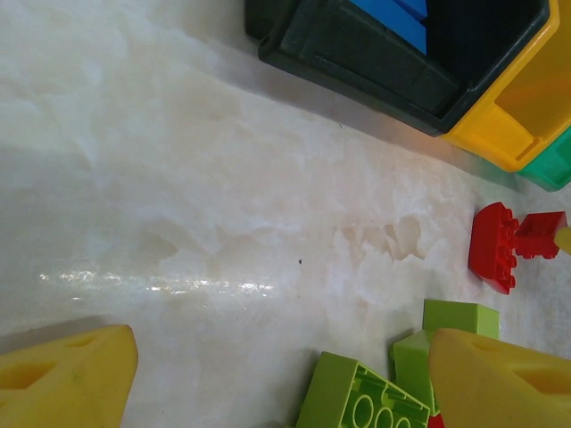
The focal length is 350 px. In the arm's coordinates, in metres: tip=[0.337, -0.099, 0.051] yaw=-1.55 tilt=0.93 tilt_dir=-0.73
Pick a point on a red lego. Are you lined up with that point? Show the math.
Red lego: pixel (538, 229)
Spot straight below the gripper: (209, 329)
Offset right in the picture ≈ 0.315 m
Offset up in the picture ≈ 0.061 m
Picture right, in the arm's axes = (cos(yaw), sin(yaw)) = (cos(-1.55), sin(-1.55)) = (0.021, -1.000)
Picture up, in the arm's axes = (-sin(yaw), cos(yaw)) = (1.000, 0.021)
Move = offset right * picture right + offset up * picture up = 0.315 * (0.021, -1.000) + 0.061 * (1.000, 0.021) = (0.068, -0.314) m
Goal = tip + move = (0.337, -0.099) + (0.068, -0.314) = (0.405, -0.413) m
Distance to move = sqrt(0.068^2 + (-0.314)^2) = 0.321 m
Lined up (within 0.02 m)? 0.321 >= 0.02, so no
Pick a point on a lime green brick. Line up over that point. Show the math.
Lime green brick: pixel (475, 318)
Spot straight below the gripper: (209, 329)
Offset right in the picture ≈ 0.147 m
Offset up in the picture ≈ -0.004 m
Picture right, in the arm's axes = (cos(yaw), sin(yaw)) = (cos(-1.55), sin(-1.55)) = (0.021, -1.000)
Picture up, in the arm's axes = (-sin(yaw), cos(yaw)) = (1.000, 0.021)
Move = offset right * picture right + offset up * picture up = 0.147 * (0.021, -1.000) + (-0.004) * (1.000, 0.021) = (-0.001, -0.147) m
Goal = tip + move = (0.337, -0.099) + (-0.001, -0.147) = (0.336, -0.246) m
Distance to move = sqrt((-0.001)^2 + (-0.147)^2) = 0.147 m
Lined up before the move (within 0.02 m)? 0.147 >= 0.02, so no
